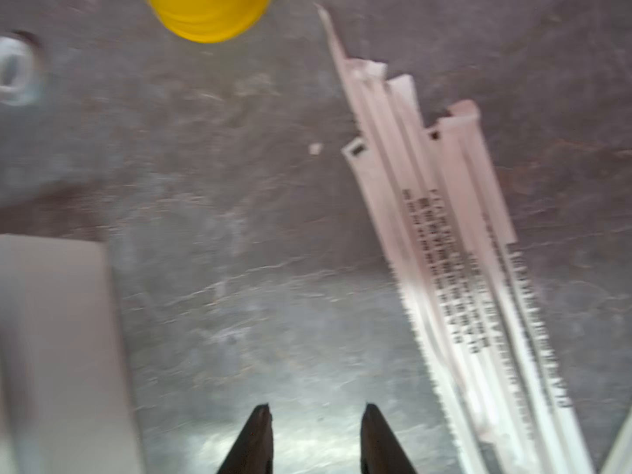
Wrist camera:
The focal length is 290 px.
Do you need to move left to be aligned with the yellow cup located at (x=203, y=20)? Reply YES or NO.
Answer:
YES
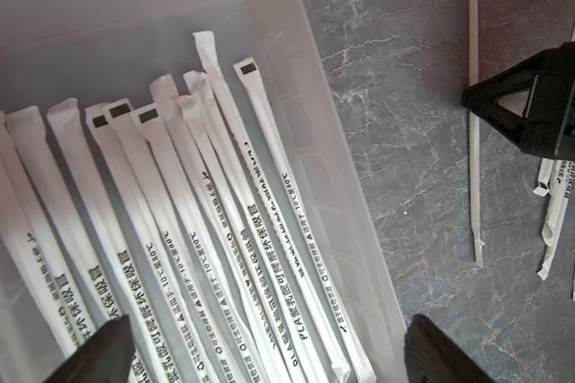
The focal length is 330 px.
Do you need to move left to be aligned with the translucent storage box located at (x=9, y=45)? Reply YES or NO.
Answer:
YES
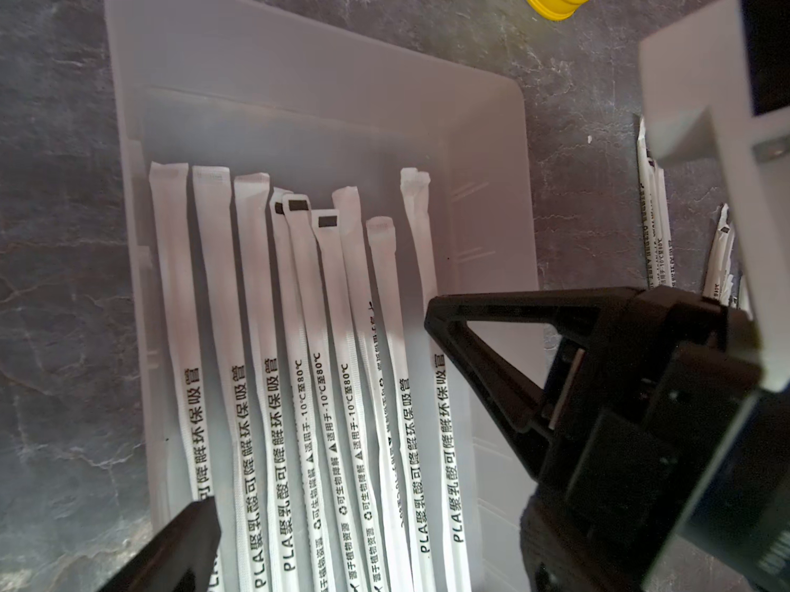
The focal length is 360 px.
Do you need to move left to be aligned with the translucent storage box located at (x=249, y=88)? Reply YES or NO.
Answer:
YES
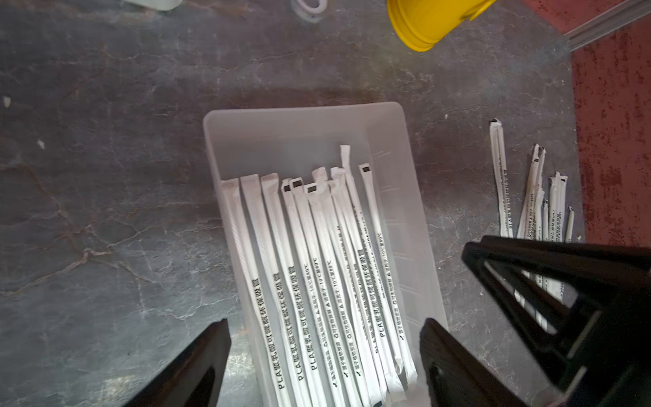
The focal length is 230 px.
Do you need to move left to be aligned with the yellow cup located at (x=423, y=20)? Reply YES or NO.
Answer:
NO
